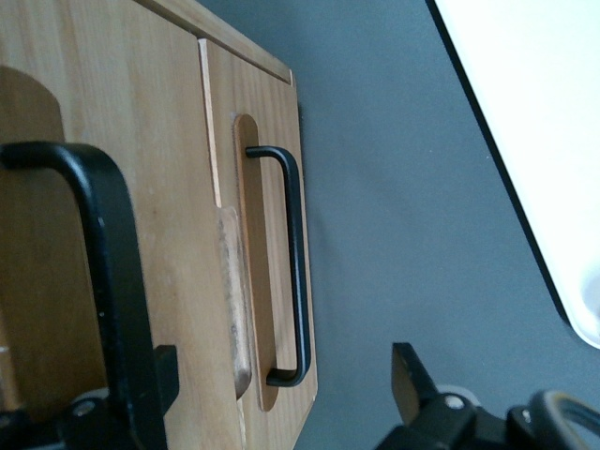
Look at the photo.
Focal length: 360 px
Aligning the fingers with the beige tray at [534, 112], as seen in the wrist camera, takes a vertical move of thirteen centimetres up.
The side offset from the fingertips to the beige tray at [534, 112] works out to twenty centimetres right.
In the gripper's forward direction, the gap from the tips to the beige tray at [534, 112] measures sixteen centimetres.
